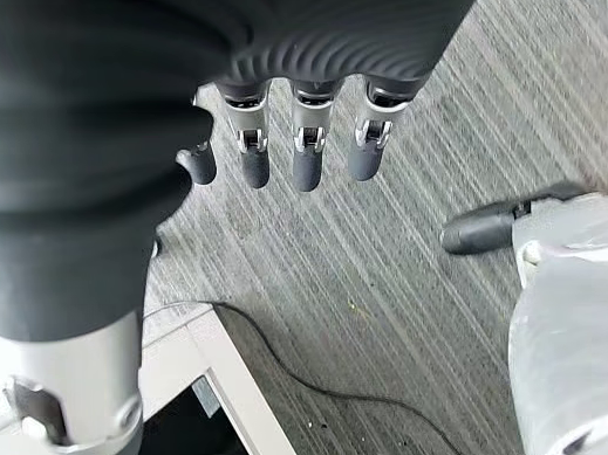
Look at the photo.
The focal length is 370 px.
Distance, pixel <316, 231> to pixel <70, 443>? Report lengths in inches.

23.7 inches.

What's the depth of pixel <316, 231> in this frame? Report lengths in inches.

26.4 inches.

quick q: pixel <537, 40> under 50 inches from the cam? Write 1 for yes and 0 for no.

1

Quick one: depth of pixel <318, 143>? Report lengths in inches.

7.0 inches.

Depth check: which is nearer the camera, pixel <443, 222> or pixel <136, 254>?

Pixel <136, 254>.

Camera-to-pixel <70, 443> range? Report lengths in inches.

2.9 inches.

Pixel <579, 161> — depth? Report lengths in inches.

20.9 inches.

